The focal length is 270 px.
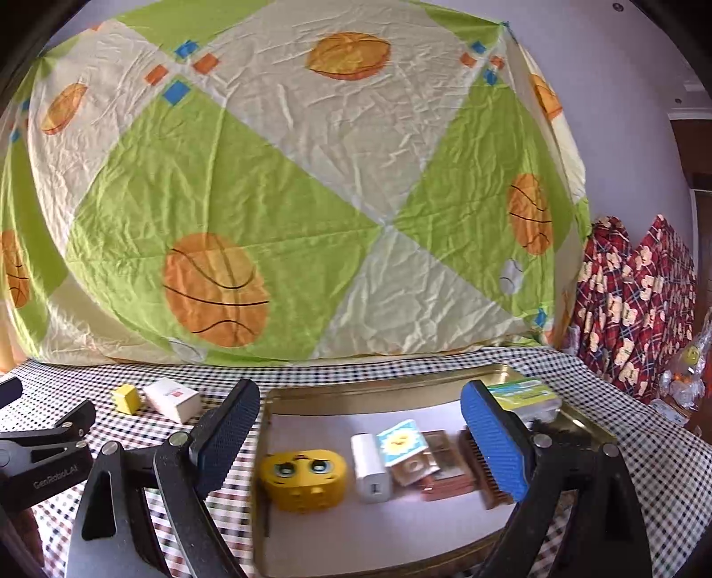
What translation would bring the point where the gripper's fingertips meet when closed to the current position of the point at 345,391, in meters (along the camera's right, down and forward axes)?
(-0.015, 0.050, 0.142)

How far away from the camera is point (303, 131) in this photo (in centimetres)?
31.5

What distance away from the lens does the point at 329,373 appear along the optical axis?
40.0 centimetres

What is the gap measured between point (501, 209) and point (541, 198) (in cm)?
12.0

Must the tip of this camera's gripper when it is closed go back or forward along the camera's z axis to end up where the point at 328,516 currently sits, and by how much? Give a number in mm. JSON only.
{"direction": "forward", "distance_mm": 27}

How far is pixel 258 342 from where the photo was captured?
1.196 ft

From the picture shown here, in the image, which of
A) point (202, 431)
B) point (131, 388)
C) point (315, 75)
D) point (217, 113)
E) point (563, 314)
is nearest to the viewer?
point (202, 431)

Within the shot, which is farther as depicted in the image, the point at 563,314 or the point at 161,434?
the point at 563,314

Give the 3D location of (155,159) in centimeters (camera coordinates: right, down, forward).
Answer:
(-28.4, -20.5, 26.2)

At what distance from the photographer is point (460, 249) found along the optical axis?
410 mm

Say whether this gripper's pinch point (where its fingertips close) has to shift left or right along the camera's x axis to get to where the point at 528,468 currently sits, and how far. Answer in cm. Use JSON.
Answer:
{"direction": "right", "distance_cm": 4.6}

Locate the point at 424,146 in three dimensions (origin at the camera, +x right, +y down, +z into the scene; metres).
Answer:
(0.101, -0.245, 0.361)

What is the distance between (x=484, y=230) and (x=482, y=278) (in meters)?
0.08

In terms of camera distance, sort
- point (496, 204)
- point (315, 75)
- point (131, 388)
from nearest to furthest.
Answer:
point (131, 388)
point (315, 75)
point (496, 204)

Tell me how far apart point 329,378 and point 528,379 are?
10.52 inches

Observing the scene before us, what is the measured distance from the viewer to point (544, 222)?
1.443ft

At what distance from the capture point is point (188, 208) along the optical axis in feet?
0.97

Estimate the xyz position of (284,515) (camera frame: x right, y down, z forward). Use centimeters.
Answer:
(-5.5, 15.4, 15.3)

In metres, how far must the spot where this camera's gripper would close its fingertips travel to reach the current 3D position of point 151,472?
0.10

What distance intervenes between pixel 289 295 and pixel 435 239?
0.751ft

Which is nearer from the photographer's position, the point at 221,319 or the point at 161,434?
the point at 161,434

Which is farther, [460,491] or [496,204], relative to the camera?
[496,204]

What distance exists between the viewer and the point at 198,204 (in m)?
0.30

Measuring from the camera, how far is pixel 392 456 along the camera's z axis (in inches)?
6.93

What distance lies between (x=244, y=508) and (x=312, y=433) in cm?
10.7

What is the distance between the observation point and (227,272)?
1.083 feet

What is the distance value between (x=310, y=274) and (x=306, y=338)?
0.09m
